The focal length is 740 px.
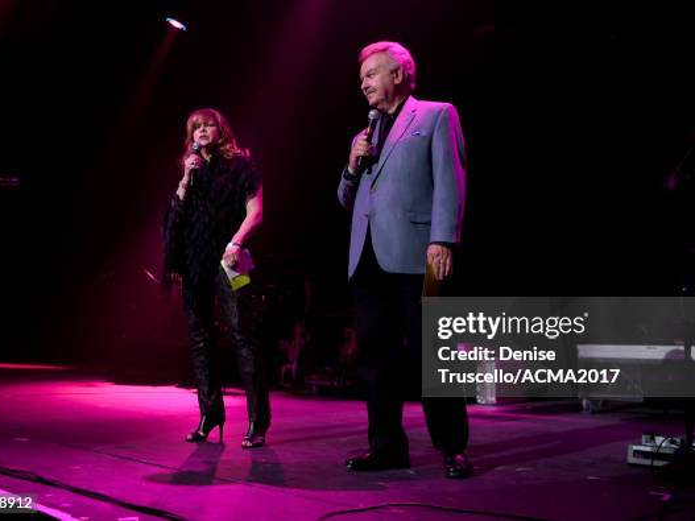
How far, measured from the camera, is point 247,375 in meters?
3.29

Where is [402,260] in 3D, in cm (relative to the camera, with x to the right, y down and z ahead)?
(20, 0, 262)

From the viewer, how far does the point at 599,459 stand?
3.05 m

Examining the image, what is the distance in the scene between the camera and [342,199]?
3018 mm

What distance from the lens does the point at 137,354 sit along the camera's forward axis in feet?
27.4

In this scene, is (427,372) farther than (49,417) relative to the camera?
No

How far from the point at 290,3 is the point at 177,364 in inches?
162

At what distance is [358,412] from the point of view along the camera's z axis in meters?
5.05

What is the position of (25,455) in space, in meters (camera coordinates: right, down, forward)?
(-1.20, 0.73, 2.76)

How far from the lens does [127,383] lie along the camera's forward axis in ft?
23.9

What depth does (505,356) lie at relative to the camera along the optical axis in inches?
266

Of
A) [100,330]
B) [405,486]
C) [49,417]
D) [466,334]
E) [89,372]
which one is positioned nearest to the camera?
[405,486]

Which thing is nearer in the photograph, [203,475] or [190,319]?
[203,475]

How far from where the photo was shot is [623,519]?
1.95 meters

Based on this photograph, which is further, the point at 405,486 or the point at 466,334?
the point at 466,334

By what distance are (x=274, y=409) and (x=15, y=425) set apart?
5.86 feet

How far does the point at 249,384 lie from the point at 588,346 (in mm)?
3725

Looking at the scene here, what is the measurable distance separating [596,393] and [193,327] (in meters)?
3.56

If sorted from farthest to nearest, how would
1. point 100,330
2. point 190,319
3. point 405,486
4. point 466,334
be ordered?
point 100,330
point 466,334
point 190,319
point 405,486

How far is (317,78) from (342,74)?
35cm

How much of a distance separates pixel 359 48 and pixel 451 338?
3491 mm

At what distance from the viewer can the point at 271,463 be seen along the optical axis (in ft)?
8.92

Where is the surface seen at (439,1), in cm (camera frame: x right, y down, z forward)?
(92, -258, 736)
